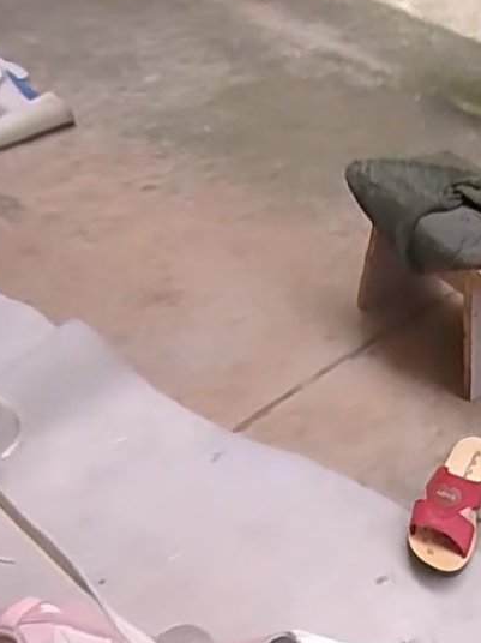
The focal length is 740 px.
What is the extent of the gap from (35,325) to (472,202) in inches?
27.59

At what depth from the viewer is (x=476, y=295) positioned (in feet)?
3.267

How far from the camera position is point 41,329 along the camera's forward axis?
4.072 feet

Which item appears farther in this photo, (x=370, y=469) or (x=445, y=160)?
(x=445, y=160)

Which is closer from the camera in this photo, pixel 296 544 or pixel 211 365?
pixel 296 544

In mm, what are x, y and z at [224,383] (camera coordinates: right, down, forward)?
(-22, 100, 1174)

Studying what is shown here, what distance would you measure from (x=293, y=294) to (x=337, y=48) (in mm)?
1098

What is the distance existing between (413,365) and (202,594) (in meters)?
0.493

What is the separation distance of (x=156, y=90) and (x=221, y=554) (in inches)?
57.15

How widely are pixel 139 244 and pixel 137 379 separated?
1.295ft

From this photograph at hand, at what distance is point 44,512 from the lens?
3.216ft

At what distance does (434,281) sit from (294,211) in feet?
1.402

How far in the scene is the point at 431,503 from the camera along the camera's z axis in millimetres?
870

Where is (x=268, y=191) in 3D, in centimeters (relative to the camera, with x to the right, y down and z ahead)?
(6.6, -26.0, 161.7)

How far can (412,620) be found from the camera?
82.2cm

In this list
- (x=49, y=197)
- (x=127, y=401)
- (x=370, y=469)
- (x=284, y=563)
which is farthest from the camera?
(x=49, y=197)

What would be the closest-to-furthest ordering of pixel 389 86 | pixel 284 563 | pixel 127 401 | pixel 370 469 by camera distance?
pixel 284 563 < pixel 370 469 < pixel 127 401 < pixel 389 86

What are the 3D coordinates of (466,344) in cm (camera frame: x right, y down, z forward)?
(32.9, 3.3, 105.1)

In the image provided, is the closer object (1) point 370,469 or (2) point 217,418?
(1) point 370,469

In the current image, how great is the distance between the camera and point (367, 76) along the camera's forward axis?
6.749 feet

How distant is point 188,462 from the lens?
1035mm

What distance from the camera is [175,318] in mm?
1336

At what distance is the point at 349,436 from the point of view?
105.3 centimetres
